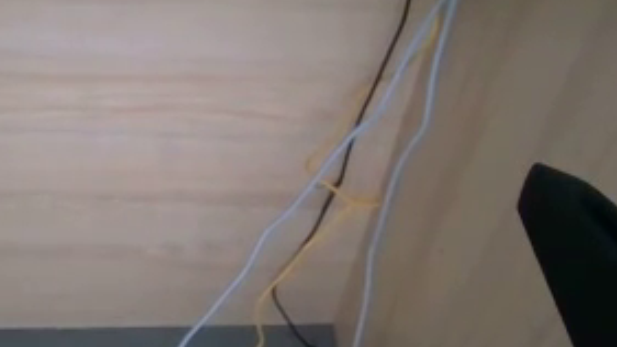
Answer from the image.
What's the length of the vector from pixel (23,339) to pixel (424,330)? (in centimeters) 67.2 cm
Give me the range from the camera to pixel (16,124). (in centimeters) 86.7 cm
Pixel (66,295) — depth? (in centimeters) 111.7 cm
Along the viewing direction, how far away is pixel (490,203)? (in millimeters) 764 mm
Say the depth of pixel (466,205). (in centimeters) 80.7 cm
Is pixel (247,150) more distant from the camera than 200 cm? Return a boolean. false
